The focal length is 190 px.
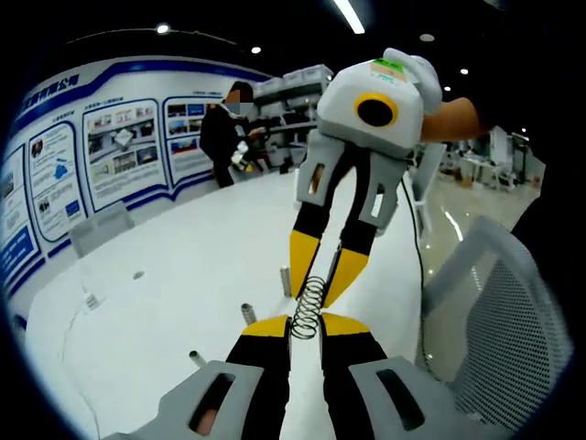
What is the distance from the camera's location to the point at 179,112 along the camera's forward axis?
174.3cm

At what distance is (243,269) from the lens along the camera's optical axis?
1.304 feet

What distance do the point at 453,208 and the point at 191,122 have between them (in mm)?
4008

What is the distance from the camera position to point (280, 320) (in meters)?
0.096

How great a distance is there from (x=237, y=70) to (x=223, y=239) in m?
3.152

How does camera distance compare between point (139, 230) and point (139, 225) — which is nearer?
point (139, 230)

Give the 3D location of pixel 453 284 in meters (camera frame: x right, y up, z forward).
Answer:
(0.235, -0.090, 0.215)

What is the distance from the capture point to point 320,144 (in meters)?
0.143

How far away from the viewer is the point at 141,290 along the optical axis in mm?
324

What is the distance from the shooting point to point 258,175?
158.1cm

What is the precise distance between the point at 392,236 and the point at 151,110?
248.6 cm

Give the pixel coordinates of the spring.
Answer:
(309, 307)

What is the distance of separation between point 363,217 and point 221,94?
3.016 m

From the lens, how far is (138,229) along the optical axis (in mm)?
714

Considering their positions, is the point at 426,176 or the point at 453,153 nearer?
the point at 426,176

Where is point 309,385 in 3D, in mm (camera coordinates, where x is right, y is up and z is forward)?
(12, -183, 166)

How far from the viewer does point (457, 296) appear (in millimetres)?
205

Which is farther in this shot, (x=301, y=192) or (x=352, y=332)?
(x=301, y=192)
